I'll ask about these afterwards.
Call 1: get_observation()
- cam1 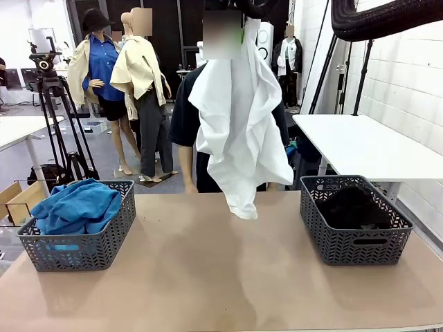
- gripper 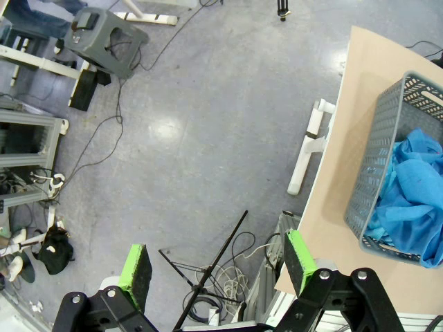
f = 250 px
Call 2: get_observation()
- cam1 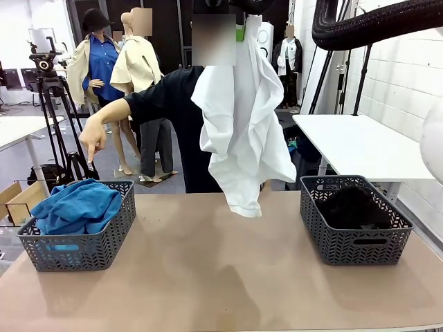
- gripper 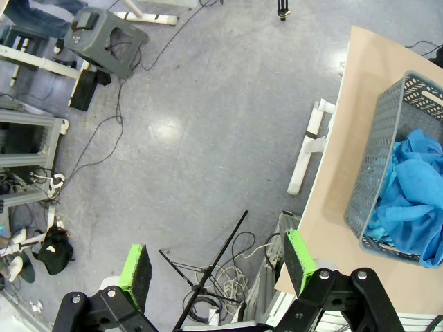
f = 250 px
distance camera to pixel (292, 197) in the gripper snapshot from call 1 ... 131 centimetres
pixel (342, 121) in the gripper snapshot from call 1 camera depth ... 44 centimetres
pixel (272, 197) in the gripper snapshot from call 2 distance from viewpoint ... 134 centimetres
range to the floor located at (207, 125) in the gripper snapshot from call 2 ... 138 centimetres
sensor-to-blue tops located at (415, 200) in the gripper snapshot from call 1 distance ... 28 centimetres
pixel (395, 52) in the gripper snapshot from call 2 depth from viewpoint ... 41 centimetres
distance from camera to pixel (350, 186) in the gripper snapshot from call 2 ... 45 centimetres
